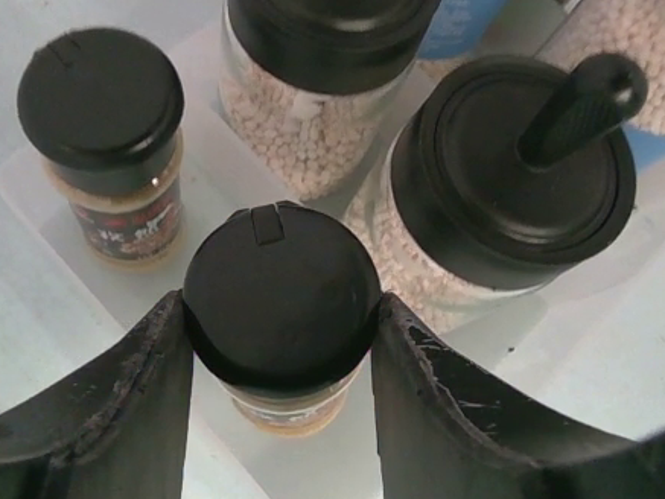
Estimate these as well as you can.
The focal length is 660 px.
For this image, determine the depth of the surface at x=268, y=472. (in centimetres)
24.4cm from the camera.
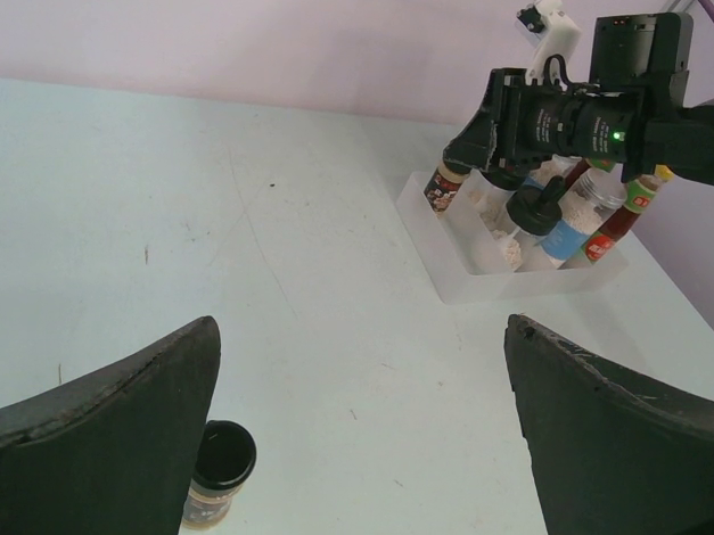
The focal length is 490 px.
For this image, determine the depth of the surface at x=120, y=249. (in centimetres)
47.1cm from the camera.
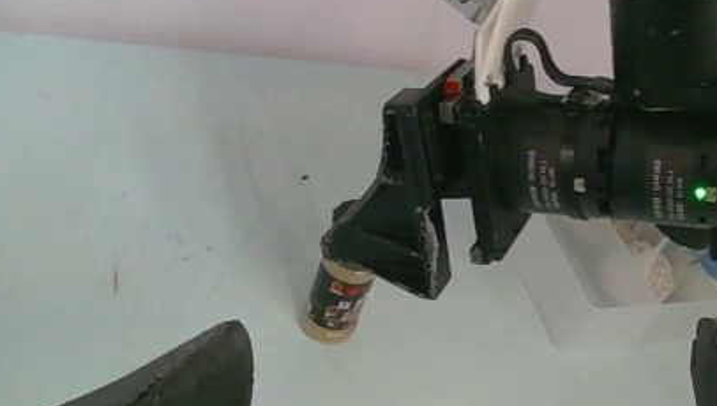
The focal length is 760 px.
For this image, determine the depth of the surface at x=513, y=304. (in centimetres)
60.5cm from the camera.
